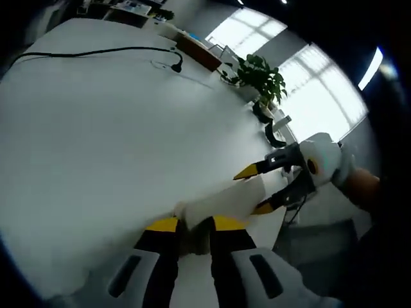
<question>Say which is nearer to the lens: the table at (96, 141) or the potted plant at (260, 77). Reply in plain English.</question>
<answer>Depth-wise, of the table at (96, 141) and the potted plant at (260, 77), the nearer is the table.</answer>
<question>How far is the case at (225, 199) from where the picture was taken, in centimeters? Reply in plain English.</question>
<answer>The estimated depth of the case at (225, 199) from the camera is 15.2 cm.</answer>
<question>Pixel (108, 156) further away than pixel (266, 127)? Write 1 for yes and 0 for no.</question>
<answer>0</answer>
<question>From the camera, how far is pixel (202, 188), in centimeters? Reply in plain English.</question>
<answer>In this image, the depth of pixel (202, 188) is roughly 20.7 cm.</answer>
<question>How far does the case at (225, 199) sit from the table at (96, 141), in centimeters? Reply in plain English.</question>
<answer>Measured point to point, the table at (96, 141) and the case at (225, 199) are 17.2 cm apart.</answer>
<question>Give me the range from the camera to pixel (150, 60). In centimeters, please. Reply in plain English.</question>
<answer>From the viewpoint of this photo, pixel (150, 60) is 32.2 cm away.</answer>
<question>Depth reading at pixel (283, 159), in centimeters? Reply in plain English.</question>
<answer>The z-distance from the camera to pixel (283, 159) is 20.3 cm.</answer>
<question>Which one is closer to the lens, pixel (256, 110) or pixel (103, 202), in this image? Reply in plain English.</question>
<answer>Between pixel (103, 202) and pixel (256, 110), the nearer to the camera turns out to be pixel (103, 202).</answer>
